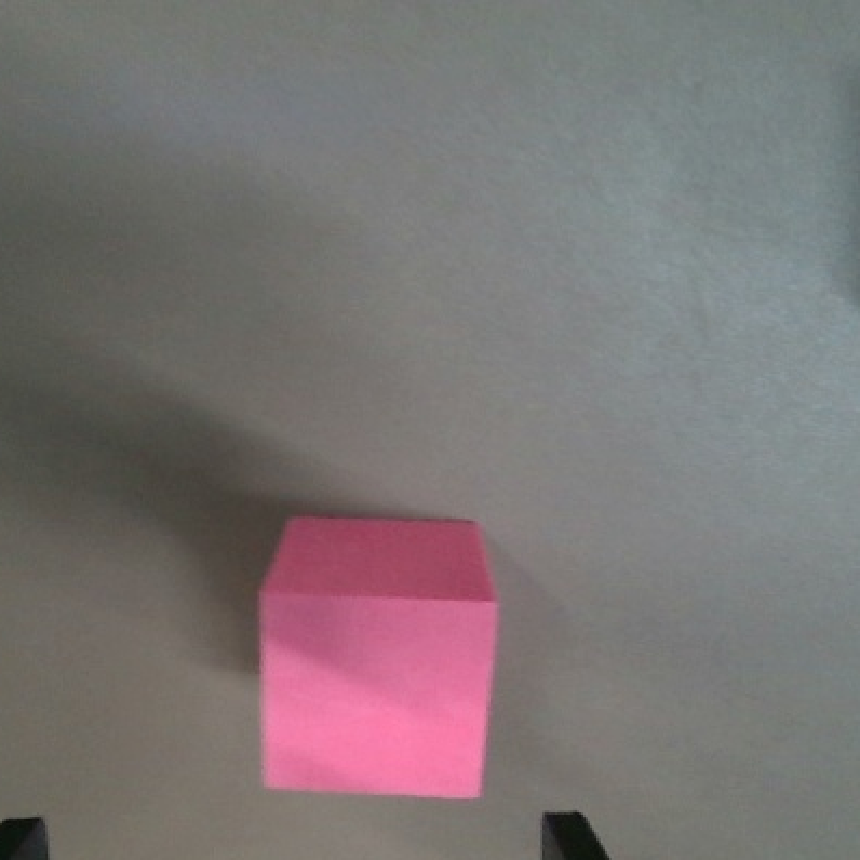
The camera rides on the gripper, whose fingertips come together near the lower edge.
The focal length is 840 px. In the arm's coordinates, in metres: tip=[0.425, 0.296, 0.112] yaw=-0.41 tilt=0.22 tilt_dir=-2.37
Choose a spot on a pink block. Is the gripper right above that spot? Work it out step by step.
Pink block: pixel (379, 606)
Where the gripper would land: (323, 703)
Gap right in the picture ~ 0.014 m
Gap up in the picture ~ 0.026 m
Picture right, in the arm's axes = (cos(yaw), sin(yaw)) = (cos(-0.41), sin(-0.41)) = (0.917, -0.399)
Picture up, in the arm's axes = (-sin(yaw), cos(yaw)) = (0.399, 0.917)
Move = gap right * picture right + gap up * picture up = 0.014 * (0.917, -0.399) + 0.026 * (0.399, 0.917) = (0.023, 0.018) m
New position = tip + move = (0.425, 0.296) + (0.023, 0.018) = (0.448, 0.314) m
Distance to move = sqrt(0.023**2 + 0.018**2) = 0.029 m
Lined up (within 0.02 m)? 0.029 >= 0.02, so no
